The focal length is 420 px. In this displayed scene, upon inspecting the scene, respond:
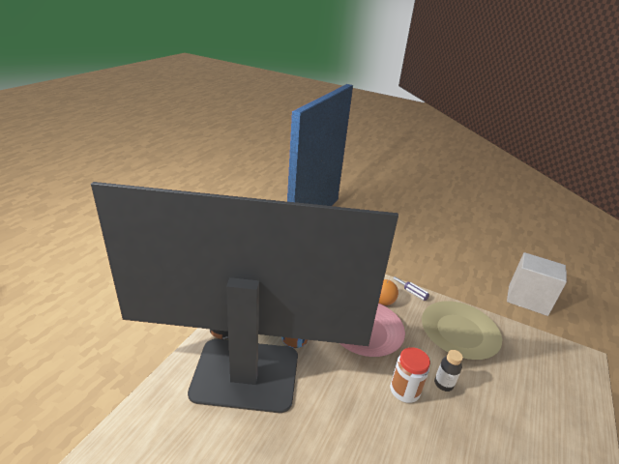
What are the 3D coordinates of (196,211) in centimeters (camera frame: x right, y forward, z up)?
(-18.7, 69.7, 3.5)

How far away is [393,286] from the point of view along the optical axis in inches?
44.16

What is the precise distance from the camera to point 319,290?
774 mm

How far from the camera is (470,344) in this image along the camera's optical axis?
3.442ft

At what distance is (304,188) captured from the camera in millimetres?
2325

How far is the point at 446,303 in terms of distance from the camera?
1158mm

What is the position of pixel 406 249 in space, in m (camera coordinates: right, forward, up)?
(0.579, 2.498, -0.107)

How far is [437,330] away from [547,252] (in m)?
1.899

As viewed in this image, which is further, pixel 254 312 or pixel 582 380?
pixel 582 380

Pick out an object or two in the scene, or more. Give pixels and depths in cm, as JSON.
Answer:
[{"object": "jar", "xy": [410, 374], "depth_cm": 85.1}, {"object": "bottle", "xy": [449, 371], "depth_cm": 89.9}, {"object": "monitor", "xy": [261, 273], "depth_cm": 76.0}, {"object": "plate", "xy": [461, 330], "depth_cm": 108.9}]

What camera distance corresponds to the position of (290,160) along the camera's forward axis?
2.143 meters

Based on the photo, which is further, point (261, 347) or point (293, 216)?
point (261, 347)

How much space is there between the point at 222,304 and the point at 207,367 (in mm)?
202

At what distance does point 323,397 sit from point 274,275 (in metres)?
0.319

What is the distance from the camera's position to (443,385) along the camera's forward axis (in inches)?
36.43

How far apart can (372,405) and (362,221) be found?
1.436ft

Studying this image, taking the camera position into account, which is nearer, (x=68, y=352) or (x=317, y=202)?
(x=68, y=352)

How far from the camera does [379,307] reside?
3.645 feet
